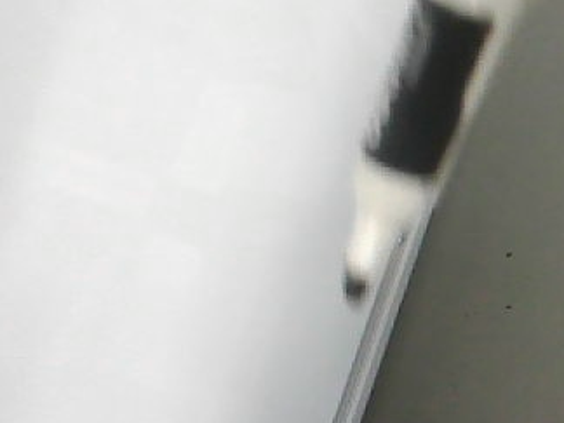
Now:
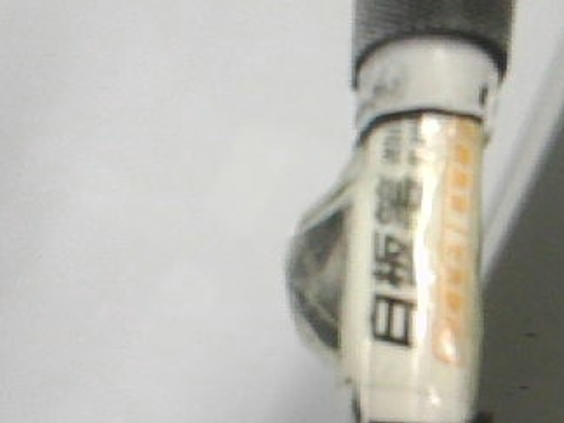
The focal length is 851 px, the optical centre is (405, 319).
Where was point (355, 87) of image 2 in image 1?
moved
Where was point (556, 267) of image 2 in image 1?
[523, 183]
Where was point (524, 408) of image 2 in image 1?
[512, 324]
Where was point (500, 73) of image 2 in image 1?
moved
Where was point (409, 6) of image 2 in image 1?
moved
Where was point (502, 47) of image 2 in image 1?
moved
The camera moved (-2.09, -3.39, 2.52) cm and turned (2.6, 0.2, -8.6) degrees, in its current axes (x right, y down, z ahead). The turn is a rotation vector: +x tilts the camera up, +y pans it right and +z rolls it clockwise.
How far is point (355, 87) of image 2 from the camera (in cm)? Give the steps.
Same point in image 1: it moved, so can't triangulate
Depth ~ 12.3 cm
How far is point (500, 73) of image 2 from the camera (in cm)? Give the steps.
Same point in image 1: it moved, so can't triangulate
Depth ~ 12.7 cm
